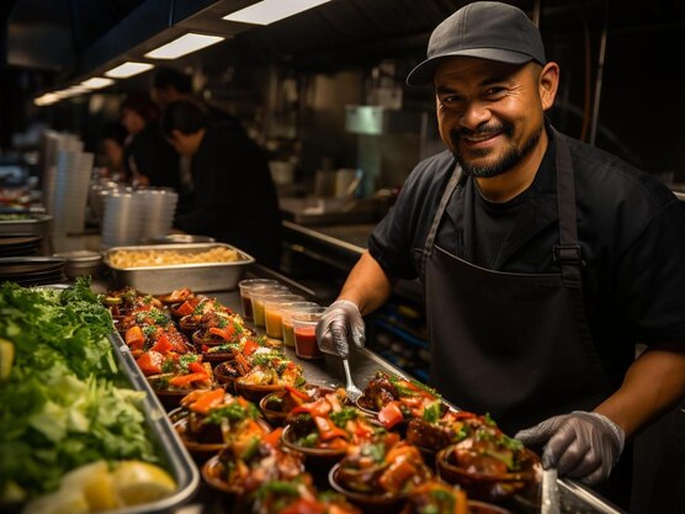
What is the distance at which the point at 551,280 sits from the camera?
2.20 metres

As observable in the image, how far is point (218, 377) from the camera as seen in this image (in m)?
2.08

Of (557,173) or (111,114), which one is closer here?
(557,173)

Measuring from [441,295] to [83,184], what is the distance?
3.22 metres

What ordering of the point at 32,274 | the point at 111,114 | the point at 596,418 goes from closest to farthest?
the point at 596,418 → the point at 32,274 → the point at 111,114

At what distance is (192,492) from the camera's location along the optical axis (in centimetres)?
121

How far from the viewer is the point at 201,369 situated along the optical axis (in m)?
2.04

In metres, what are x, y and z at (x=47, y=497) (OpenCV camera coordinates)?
(-0.53, 0.43, 1.17)

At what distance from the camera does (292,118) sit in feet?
28.8

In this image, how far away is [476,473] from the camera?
57.3 inches

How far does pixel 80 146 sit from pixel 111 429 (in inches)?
219

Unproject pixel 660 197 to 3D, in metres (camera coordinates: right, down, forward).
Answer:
(1.05, -0.20, 2.17)

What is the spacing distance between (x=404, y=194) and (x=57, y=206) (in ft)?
9.57

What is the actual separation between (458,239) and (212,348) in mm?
1021

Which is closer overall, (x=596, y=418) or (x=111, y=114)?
(x=596, y=418)

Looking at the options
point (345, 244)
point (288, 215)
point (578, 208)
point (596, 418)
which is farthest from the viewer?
point (288, 215)

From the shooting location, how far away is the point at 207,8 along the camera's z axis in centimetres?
229

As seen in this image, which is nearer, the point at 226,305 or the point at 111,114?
the point at 226,305

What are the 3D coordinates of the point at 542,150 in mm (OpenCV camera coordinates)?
(725, -384, 2364)

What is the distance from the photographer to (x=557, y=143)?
2.35 metres

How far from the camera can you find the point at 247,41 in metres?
8.15

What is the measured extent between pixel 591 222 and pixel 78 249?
11.0ft

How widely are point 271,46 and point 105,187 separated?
3.76m
